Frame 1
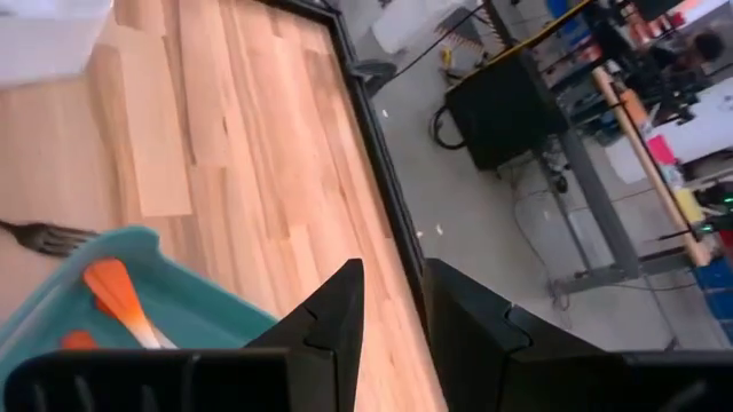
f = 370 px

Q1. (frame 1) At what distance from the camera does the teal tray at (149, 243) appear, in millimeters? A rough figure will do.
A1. 247

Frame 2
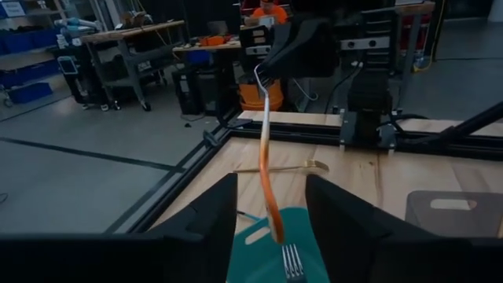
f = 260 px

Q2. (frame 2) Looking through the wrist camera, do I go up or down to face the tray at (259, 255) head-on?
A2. down

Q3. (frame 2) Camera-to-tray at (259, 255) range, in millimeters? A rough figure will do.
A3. 371

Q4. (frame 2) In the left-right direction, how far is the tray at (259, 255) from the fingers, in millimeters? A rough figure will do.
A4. left: 1

